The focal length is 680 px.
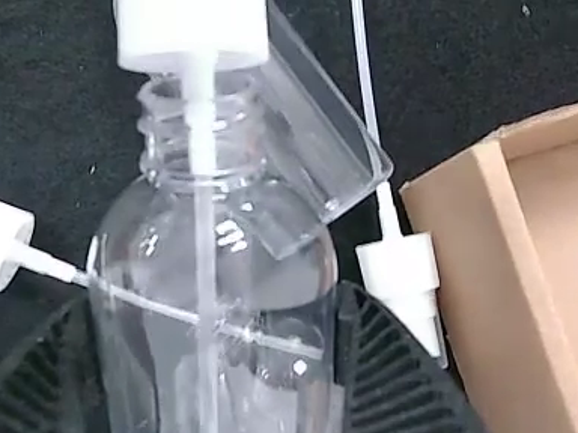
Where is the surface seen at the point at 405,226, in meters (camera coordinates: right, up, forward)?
(0.037, -0.003, 0.224)

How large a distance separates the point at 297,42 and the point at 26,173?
90 mm

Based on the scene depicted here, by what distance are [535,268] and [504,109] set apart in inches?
3.38

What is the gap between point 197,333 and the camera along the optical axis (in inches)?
4.47

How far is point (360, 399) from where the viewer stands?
0.341 feet

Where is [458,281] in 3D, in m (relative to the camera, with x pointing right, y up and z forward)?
(0.049, -0.019, 0.204)

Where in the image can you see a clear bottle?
[214,402]

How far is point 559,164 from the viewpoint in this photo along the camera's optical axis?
24.3 centimetres

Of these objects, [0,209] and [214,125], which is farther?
[0,209]

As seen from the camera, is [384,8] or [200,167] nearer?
[200,167]

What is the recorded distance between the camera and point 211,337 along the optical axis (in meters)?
0.11

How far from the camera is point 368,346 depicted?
0.377 ft

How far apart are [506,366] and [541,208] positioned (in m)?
0.07

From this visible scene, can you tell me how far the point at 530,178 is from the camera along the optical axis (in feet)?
0.79

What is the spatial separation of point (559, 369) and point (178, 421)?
101mm

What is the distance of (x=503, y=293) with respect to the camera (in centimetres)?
18.4

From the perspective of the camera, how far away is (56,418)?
0.10 m

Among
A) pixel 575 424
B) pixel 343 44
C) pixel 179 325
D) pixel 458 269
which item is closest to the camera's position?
pixel 179 325
